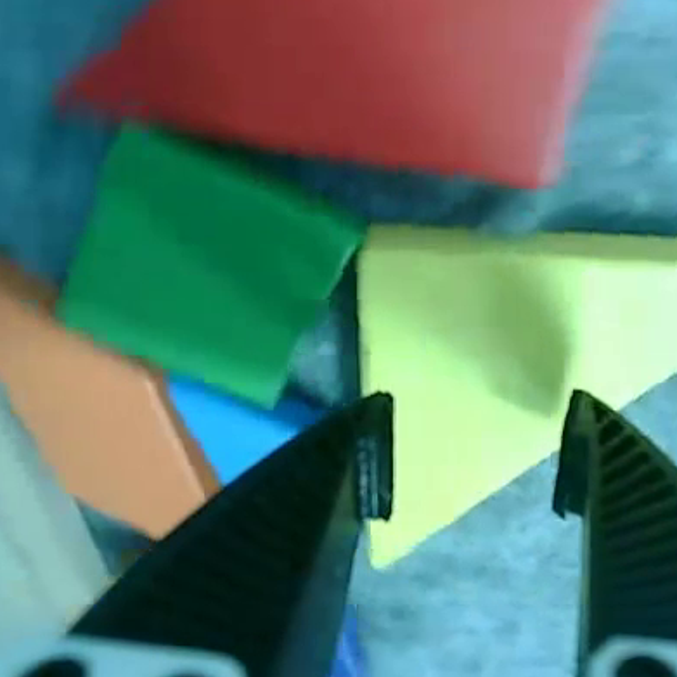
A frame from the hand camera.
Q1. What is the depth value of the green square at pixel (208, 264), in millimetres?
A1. 115 millimetres.

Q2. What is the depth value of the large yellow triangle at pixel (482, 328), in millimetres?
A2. 121 millimetres.

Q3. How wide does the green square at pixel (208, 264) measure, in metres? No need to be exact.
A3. 0.04 metres.

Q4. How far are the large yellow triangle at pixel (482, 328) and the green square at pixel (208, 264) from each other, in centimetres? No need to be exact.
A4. 4 centimetres.

